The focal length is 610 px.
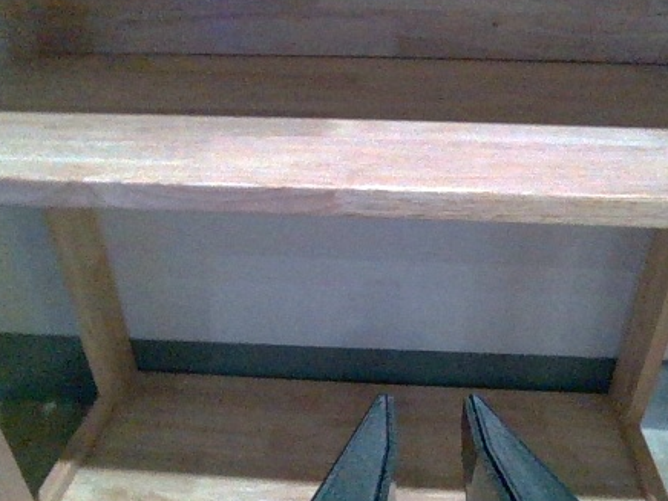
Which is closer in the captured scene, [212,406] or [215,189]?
[215,189]

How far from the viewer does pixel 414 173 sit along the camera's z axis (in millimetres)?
328

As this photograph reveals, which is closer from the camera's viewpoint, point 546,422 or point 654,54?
point 654,54

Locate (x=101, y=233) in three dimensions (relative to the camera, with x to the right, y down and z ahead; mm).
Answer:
(-266, -19, 720)

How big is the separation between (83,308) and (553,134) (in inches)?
21.85

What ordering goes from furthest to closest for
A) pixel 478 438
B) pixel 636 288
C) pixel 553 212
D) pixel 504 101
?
pixel 636 288, pixel 504 101, pixel 553 212, pixel 478 438

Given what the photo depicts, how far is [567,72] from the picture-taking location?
1.641 feet

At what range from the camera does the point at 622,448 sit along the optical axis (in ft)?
2.17

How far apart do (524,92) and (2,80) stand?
0.41 meters

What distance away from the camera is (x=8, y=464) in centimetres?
55.7

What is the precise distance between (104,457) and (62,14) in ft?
1.51

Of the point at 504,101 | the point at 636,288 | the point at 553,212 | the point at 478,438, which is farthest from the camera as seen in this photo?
the point at 636,288

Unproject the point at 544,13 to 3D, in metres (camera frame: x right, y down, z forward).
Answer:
(0.180, -0.203, 0.519)

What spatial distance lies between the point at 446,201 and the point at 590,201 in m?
0.07

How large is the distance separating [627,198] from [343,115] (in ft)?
0.64

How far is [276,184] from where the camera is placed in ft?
1.05

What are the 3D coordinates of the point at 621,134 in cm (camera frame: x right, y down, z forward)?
(18.2, -7.4, 37.7)

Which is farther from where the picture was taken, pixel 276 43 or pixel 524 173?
pixel 276 43

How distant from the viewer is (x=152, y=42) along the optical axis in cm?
57.5

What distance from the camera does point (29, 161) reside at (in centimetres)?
36.2

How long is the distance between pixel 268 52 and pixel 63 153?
0.25m

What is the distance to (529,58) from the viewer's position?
535 millimetres

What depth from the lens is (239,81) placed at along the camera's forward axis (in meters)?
0.50
